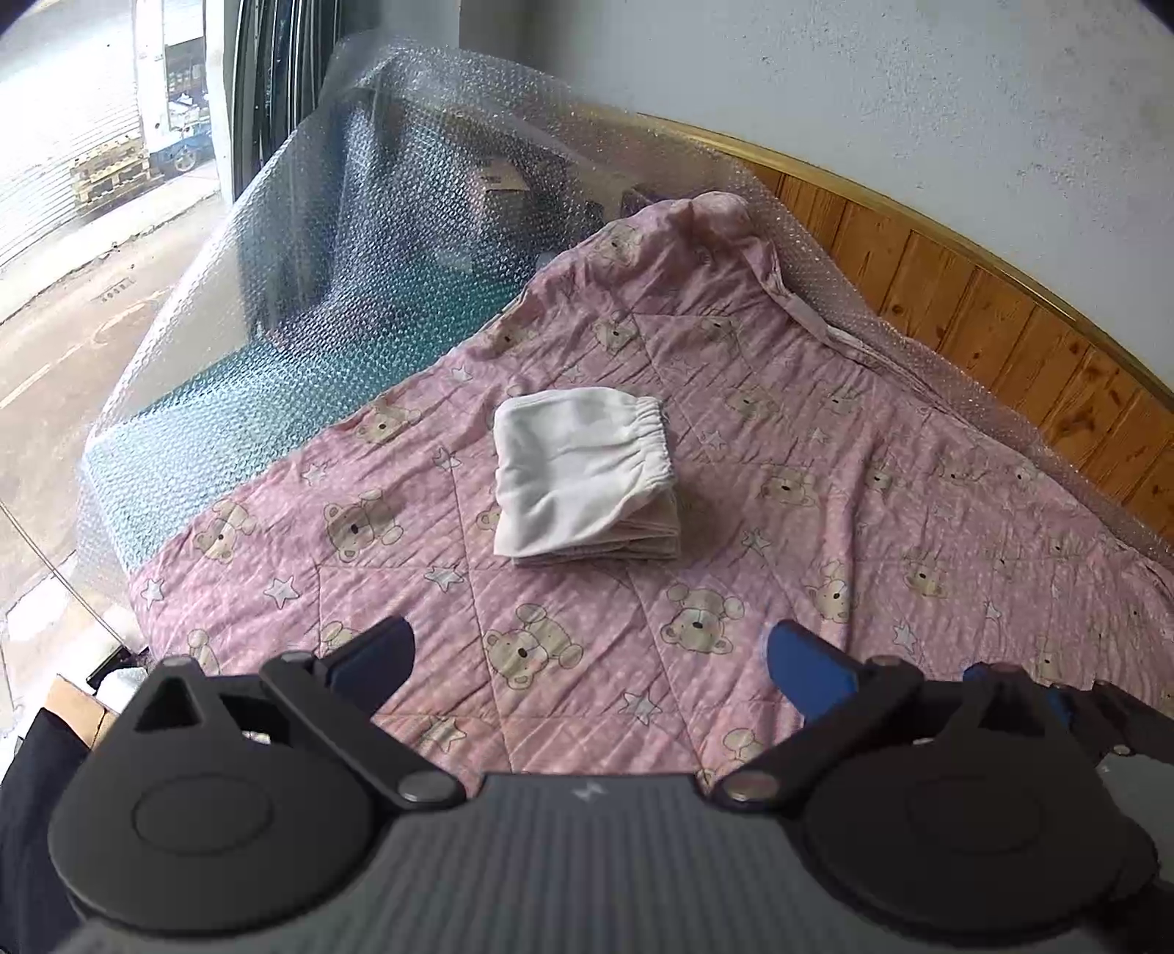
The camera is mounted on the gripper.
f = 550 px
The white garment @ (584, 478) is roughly 0.128 meters across.
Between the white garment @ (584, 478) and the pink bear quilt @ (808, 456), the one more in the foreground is the white garment.
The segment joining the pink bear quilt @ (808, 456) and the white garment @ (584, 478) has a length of 0.268 meters.
